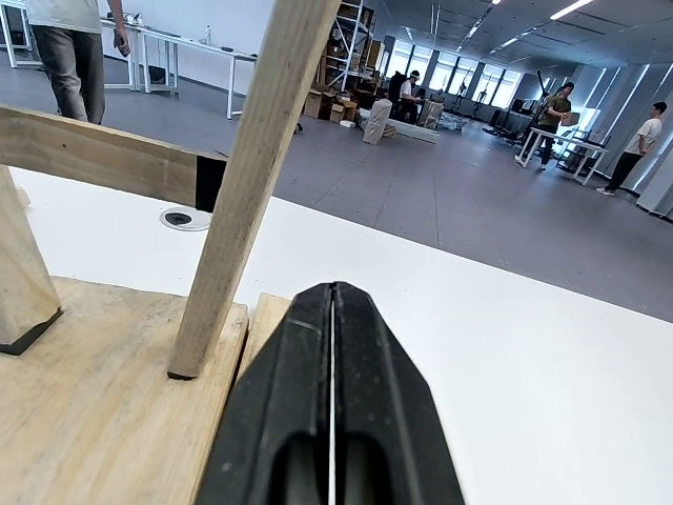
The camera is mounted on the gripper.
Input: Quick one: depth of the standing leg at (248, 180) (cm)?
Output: 12.8
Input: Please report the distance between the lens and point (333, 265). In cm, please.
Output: 35.0
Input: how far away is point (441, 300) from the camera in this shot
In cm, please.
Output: 34.4
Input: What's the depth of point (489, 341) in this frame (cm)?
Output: 30.3
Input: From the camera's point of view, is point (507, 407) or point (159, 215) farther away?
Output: point (159, 215)
